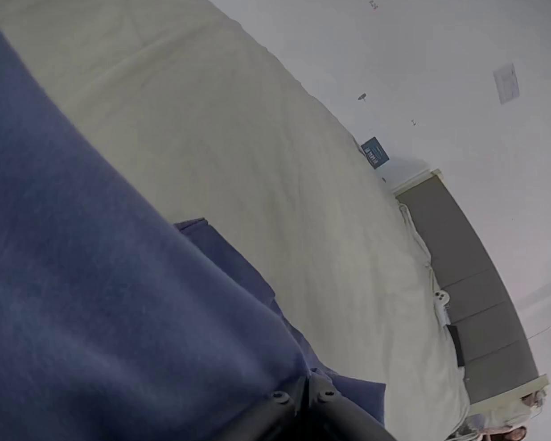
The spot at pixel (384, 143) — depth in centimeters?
122.9 cm.

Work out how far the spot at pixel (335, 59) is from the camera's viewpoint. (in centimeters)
94.1 cm.

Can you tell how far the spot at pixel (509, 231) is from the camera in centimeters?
164.1 cm.

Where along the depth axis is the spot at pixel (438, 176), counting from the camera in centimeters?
122.9 cm.

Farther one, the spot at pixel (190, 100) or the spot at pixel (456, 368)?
The spot at pixel (456, 368).

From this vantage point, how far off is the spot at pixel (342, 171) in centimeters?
51.6 cm.

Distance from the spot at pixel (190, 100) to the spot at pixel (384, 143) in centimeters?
124.3 cm.

